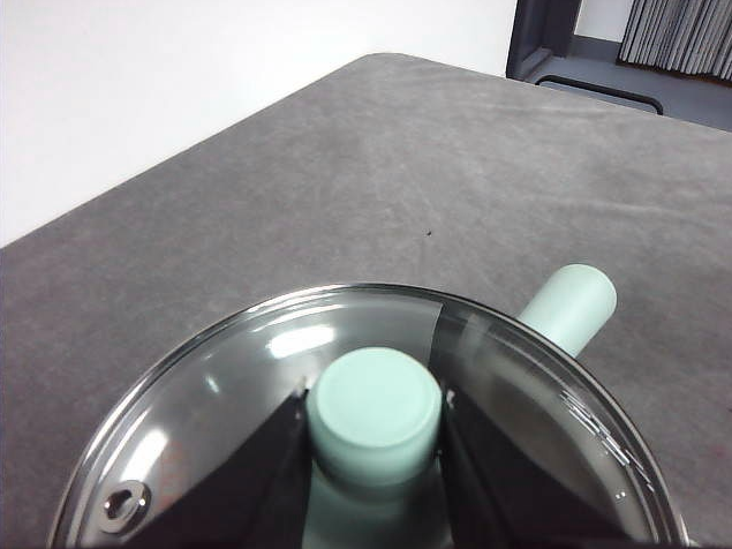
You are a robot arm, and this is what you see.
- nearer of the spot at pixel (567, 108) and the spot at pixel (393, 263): The spot at pixel (393, 263).
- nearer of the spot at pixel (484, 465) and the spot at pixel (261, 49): The spot at pixel (484, 465).
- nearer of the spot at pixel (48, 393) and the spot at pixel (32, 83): The spot at pixel (48, 393).
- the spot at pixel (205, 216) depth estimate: 47.6 cm.
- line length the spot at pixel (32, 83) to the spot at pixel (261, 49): 26.1 cm.
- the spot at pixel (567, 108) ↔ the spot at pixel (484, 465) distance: 65.8 cm.
